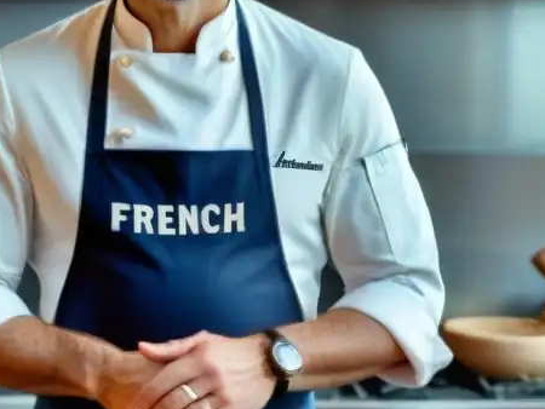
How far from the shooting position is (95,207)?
209 cm

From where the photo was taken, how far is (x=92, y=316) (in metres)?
2.11

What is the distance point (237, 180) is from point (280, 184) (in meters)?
0.06

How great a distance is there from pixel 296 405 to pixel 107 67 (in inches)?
22.1

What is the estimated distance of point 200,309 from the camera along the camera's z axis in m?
2.10

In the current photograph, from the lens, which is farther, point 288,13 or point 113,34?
point 288,13

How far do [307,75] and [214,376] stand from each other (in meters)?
0.54

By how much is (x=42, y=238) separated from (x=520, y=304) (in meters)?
1.79

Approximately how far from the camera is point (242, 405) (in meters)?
1.85

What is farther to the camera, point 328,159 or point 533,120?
point 533,120

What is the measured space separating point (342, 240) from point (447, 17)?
1.67 metres

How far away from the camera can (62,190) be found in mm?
2083

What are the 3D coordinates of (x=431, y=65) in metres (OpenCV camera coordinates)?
(0.39, -0.34, 3.71)

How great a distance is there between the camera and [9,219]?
2067 mm

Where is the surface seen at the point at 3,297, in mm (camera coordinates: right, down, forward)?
(-352, 121, 1976)

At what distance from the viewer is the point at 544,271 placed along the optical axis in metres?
3.45

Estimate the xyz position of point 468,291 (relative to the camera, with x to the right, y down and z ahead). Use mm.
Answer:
(469, 208, 3667)

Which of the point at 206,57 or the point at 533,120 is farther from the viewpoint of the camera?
the point at 533,120

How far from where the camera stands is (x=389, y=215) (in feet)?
6.85

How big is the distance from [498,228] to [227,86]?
166 cm

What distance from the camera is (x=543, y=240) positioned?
366 cm
